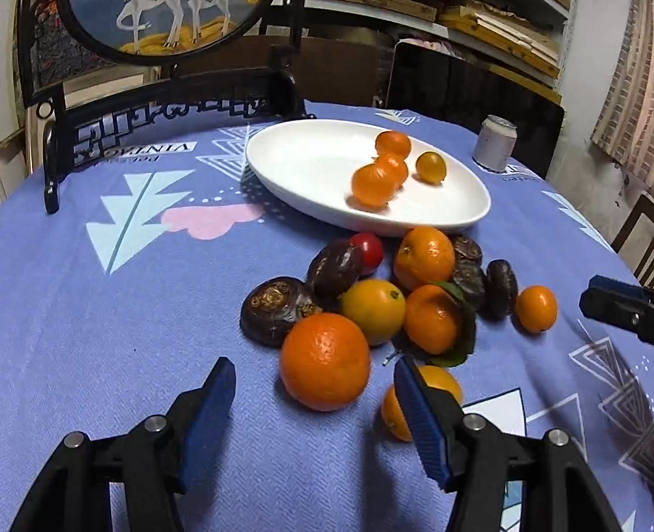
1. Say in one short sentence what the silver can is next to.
The silver can is next to the white oval plate.
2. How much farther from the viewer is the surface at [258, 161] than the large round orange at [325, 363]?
The depth offset of the surface at [258, 161] relative to the large round orange at [325, 363] is 0.153 m.
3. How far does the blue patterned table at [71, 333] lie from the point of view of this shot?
The camera is separated from the blue patterned table at [71, 333] by 0.141 m.
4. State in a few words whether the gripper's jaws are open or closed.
Open
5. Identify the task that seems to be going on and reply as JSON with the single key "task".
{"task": "moving fruit from the table onto the plate"}
